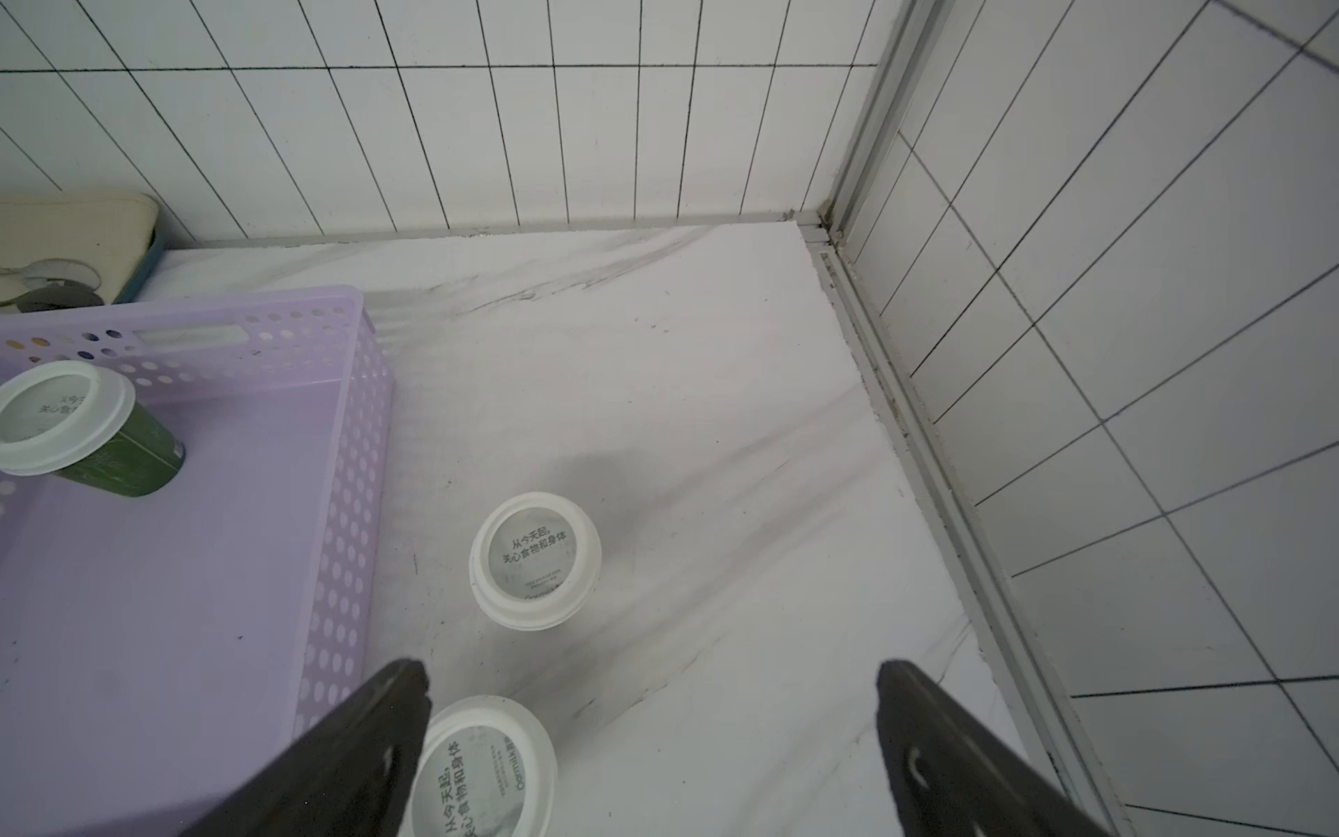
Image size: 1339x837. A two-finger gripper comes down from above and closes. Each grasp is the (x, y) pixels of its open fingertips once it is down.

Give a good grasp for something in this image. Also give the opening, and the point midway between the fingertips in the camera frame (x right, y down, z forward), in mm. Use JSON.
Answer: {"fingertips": [[468, 614], [609, 531]], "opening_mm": 90, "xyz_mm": [-65, 85, 279]}

